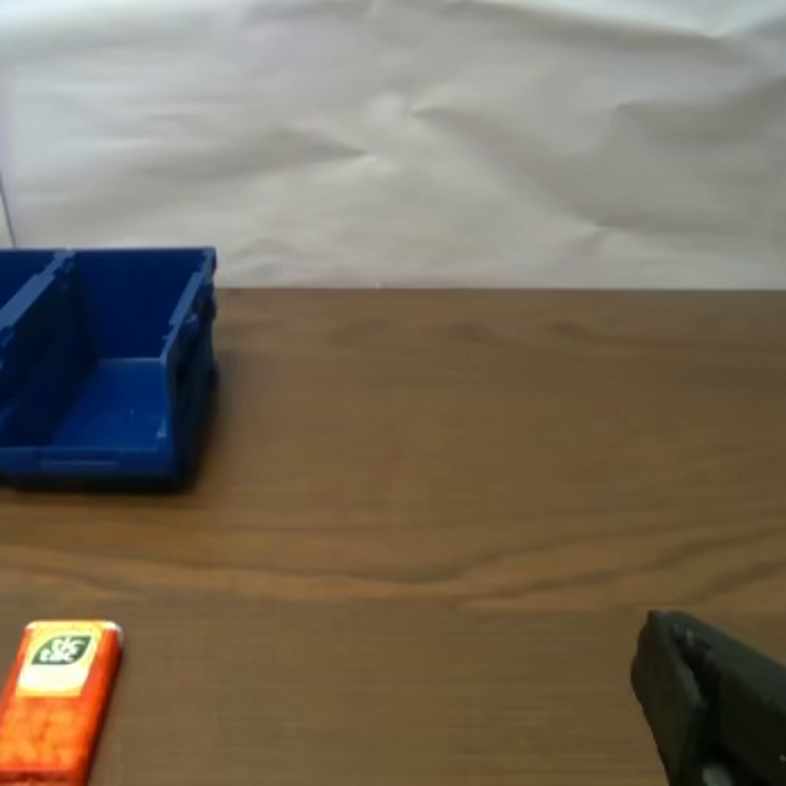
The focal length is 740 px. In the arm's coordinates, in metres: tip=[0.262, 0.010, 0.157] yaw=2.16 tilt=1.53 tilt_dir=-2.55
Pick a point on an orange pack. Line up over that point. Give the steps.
Orange pack: at (52, 697)
Going straight down, the gripper lands: below the image
Gap right in the image ~ -0.095 m
Gap up in the image ~ 0.099 m
Image right, in the arm's axes = (cos(yaw), sin(yaw)) = (cos(2.16), sin(2.16)) = (-0.556, 0.831)
Image up, in the arm's axes = (-sin(yaw), cos(yaw)) = (-0.831, -0.556)
Move = gap right * image right + gap up * image up = -0.095 * (-0.556, 0.831) + 0.099 * (-0.831, -0.556) = (-0.029, -0.134) m
Goal = tip + move = (0.262, 0.010) + (-0.029, -0.134) = (0.233, -0.124) m
Distance to move = sqrt((-0.029)**2 + (-0.134)**2) = 0.137 m
Lined up already (within 0.02 m)? 0.137 >= 0.02, so no
